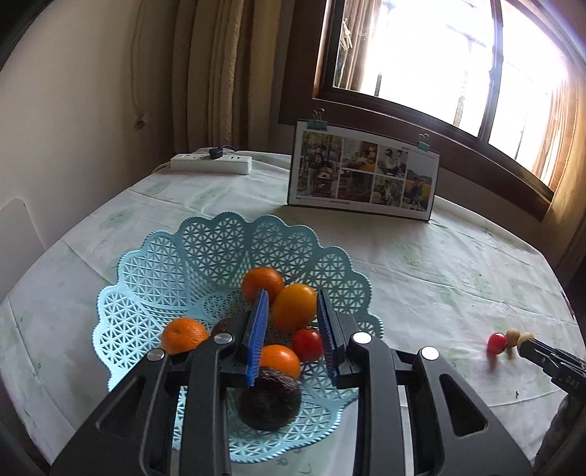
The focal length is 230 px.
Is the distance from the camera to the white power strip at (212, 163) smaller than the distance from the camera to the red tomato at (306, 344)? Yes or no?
no

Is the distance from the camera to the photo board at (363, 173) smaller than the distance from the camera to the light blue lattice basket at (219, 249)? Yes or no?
no

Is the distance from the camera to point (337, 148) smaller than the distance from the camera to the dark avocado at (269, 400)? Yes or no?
no

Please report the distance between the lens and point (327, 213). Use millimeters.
367

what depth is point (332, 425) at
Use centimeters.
8.6

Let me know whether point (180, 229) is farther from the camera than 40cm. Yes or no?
no

